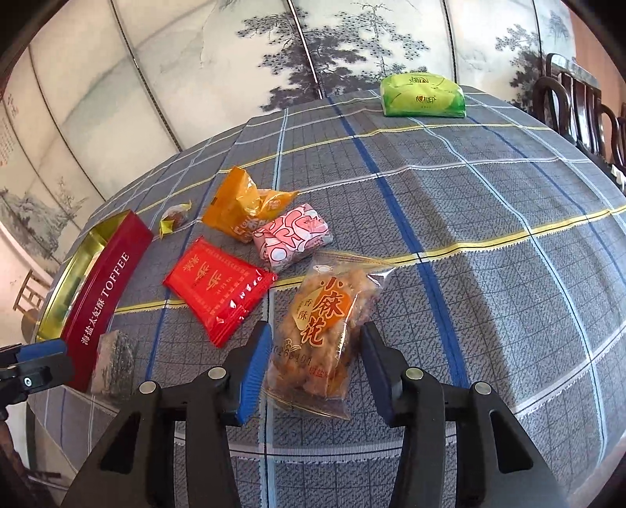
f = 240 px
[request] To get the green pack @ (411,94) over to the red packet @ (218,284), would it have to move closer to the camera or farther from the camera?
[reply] closer
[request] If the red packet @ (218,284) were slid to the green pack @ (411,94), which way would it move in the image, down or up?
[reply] up
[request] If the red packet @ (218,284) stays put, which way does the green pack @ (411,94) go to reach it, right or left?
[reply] left
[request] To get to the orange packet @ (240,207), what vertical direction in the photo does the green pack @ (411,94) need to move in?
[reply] down
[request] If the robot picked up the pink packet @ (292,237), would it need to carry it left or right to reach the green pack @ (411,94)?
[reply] right
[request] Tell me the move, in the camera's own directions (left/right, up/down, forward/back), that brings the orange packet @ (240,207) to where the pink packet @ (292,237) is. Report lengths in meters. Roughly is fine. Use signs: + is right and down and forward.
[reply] +0.04, +0.03, -0.02
